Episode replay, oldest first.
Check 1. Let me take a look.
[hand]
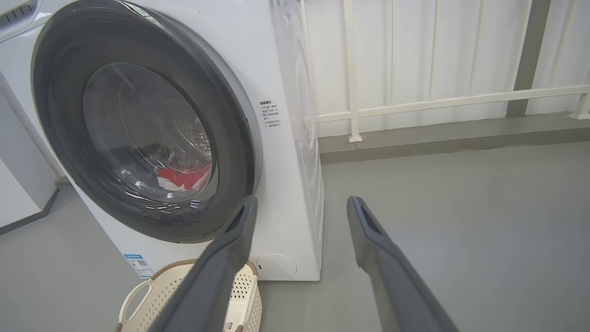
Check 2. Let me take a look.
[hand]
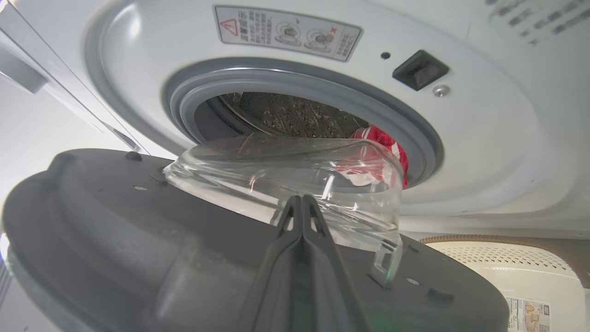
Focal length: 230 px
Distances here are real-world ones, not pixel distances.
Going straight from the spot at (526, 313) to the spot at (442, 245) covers 0.163 meters.
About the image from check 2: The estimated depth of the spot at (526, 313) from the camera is 0.347 meters.
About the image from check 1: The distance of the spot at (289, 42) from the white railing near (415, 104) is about 0.834 meters.
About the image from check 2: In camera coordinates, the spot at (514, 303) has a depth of 0.363 meters.
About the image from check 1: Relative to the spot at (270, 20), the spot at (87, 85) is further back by 0.085 meters.
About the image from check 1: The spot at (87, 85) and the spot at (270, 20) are 0.356 meters apart.
